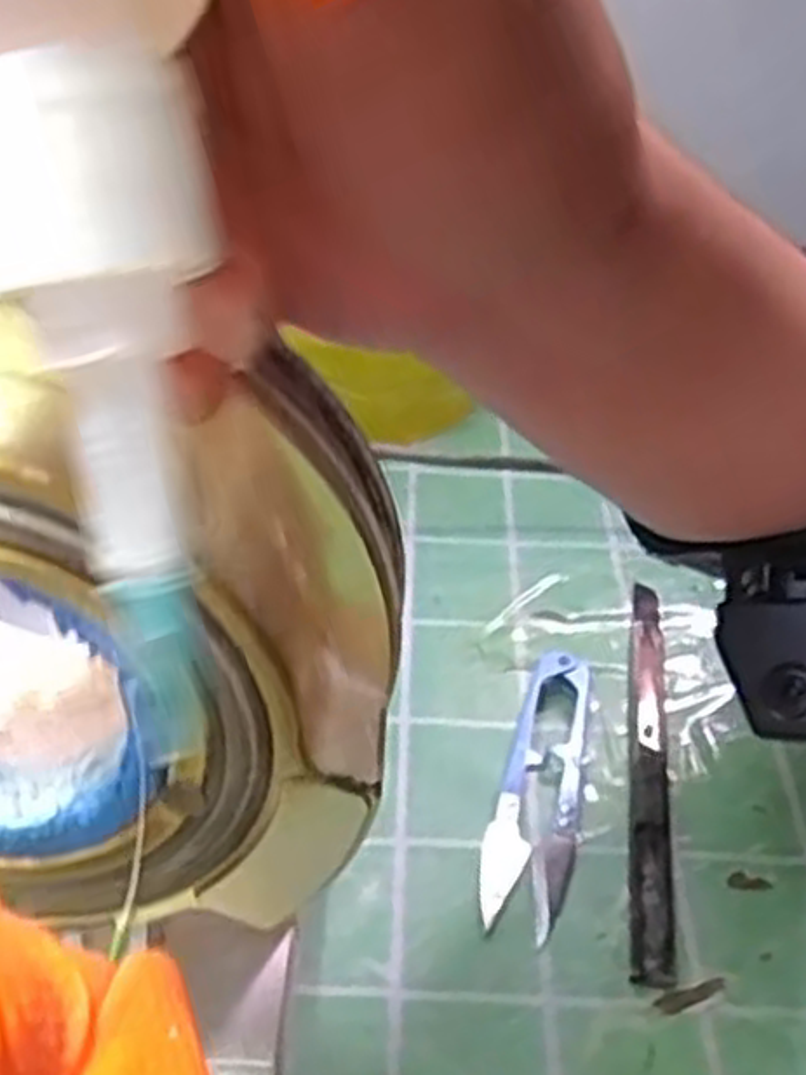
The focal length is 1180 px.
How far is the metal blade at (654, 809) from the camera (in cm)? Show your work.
Edges: (651, 588), (651, 988)
Real size ≈ 12.2 cm
Apparent size = 988 - 588 = 400 px
Depth = focal length · real size / apparent size = 1180 · 12.2 / 400 = 36.0 cm
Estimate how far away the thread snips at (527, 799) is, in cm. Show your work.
Edges: (561, 652), (489, 934)
Real size ≈ 8.7 cm
Apparent size = √((561 - 489)² + (934 - 652)²) = 291 px
Depth = focal length · real size / apparent size = 1180 · 8.7 / 291 = 35.3 cm
